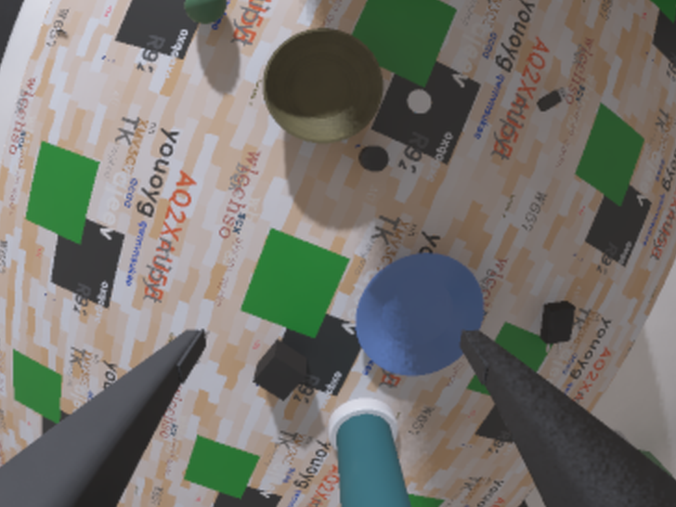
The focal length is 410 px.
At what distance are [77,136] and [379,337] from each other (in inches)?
16.44

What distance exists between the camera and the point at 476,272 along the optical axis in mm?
449

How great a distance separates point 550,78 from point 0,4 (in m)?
1.72

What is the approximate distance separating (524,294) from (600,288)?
12.5 centimetres

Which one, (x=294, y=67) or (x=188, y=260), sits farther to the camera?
(x=188, y=260)

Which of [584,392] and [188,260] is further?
[584,392]

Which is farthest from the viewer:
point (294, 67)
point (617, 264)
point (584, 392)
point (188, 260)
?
point (584, 392)

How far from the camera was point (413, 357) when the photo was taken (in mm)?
459

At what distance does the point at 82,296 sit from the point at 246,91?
31.2 cm

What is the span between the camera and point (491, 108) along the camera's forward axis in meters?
0.40

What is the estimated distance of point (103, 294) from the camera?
430mm

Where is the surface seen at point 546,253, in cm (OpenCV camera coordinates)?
(25.4, -0.2, 44.9)

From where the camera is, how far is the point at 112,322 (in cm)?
43.9

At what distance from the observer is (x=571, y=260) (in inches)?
17.87

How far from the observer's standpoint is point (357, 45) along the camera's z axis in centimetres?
35.0

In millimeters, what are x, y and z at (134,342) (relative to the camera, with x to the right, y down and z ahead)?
(-249, 108, 447)

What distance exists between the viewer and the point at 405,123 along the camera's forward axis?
1.325ft
